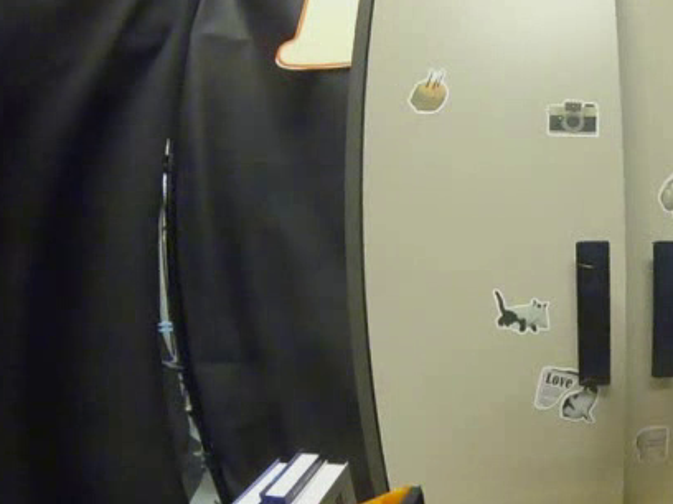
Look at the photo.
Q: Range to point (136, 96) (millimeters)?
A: 849mm
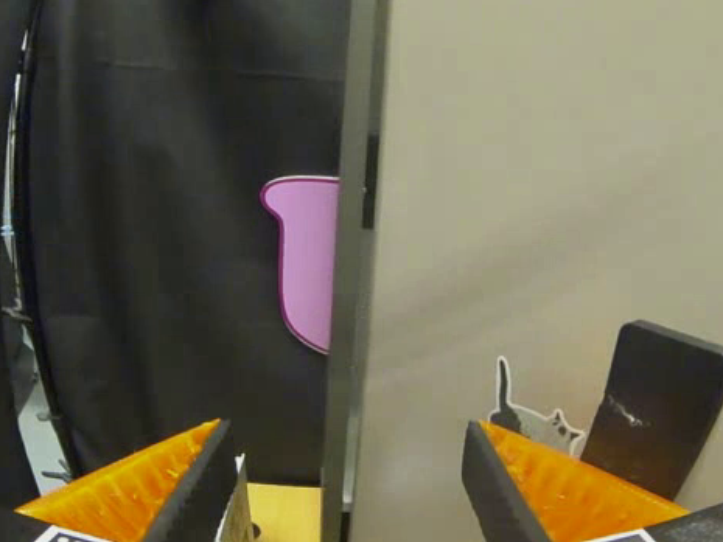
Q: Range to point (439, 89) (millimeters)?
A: 222mm
